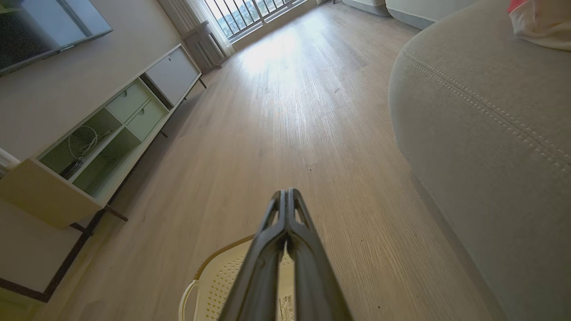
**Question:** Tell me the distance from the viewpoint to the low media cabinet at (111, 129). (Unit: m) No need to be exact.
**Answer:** 1.4

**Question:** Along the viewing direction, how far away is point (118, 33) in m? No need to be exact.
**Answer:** 2.1

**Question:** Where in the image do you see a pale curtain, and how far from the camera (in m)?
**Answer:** (192, 14), 3.1 metres

